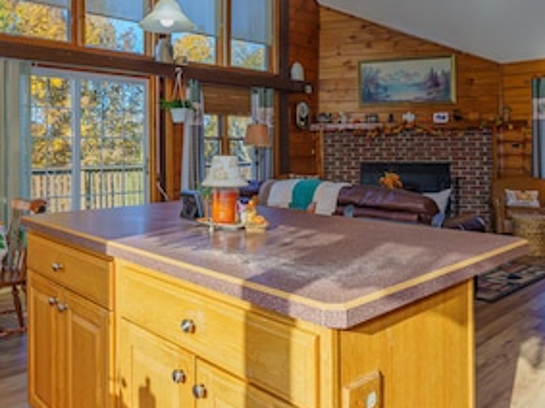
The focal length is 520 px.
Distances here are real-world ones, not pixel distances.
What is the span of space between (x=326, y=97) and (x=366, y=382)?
7.37m

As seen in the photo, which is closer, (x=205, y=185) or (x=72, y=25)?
(x=205, y=185)

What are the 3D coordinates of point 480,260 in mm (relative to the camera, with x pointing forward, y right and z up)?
(1455, 520, -137)

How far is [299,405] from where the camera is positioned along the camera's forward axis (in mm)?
1111

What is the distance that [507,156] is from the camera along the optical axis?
7353mm

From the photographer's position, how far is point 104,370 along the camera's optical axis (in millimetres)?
1663

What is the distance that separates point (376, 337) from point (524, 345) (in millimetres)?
2691

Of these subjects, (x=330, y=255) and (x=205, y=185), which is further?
(x=205, y=185)

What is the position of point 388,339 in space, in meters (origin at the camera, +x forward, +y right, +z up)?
(1.22, 0.24, -0.29)

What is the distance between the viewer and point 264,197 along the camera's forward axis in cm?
539

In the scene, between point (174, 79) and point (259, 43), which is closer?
point (174, 79)

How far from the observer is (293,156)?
25.8 ft

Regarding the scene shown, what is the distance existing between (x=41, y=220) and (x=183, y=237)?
28.7 inches

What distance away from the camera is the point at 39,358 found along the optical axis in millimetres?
2082

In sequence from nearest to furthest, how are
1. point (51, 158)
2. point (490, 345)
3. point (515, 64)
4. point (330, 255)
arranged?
point (330, 255) → point (490, 345) → point (51, 158) → point (515, 64)

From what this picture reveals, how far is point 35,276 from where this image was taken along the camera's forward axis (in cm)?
206

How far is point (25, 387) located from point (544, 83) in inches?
260

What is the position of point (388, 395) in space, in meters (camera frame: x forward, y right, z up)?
(1.23, 0.24, -0.41)

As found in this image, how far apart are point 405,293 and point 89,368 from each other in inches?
44.1

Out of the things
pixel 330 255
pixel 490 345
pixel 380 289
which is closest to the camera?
pixel 380 289

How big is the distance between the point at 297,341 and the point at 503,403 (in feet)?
6.65

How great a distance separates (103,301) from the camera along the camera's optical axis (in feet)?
5.42

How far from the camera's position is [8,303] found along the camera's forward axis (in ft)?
13.2
